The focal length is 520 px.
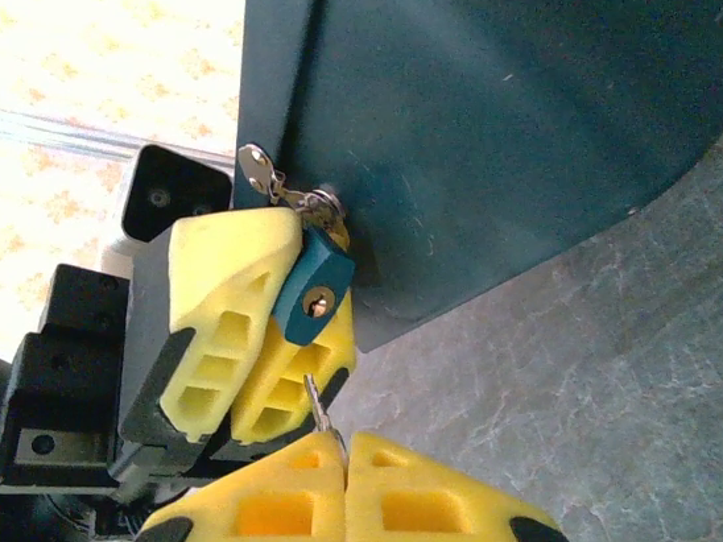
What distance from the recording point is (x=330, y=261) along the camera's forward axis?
0.389 ft

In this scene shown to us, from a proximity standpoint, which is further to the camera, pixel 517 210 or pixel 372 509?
pixel 517 210

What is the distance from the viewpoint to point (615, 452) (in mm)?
176

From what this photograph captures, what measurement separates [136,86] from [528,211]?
76.8cm

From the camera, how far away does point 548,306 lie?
8.83 inches

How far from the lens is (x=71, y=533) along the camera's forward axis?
18.7 centimetres

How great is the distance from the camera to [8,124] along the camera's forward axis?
77.9 cm

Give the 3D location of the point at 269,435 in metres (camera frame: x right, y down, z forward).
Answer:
(-0.028, 0.050, 0.155)

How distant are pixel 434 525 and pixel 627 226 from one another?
0.498ft

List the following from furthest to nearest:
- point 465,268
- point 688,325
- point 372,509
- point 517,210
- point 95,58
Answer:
point 95,58 → point 688,325 → point 465,268 → point 517,210 → point 372,509

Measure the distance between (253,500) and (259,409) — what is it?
0.247ft

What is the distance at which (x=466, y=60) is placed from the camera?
8.0 cm

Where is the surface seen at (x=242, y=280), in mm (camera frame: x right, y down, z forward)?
(-28, 2, 122)

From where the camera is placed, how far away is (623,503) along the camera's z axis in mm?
169

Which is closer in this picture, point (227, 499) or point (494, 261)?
point (227, 499)

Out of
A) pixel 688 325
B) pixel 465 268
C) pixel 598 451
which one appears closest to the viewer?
pixel 465 268

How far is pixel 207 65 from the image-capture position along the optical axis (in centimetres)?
68.5

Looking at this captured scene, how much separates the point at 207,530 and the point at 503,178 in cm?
7.2

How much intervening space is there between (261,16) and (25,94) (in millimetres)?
830

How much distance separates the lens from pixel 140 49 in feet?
2.175

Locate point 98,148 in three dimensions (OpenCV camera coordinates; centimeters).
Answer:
(-42.8, -20.0, 82.2)

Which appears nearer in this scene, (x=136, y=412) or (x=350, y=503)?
(x=350, y=503)

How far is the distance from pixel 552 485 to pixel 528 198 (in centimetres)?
15.5
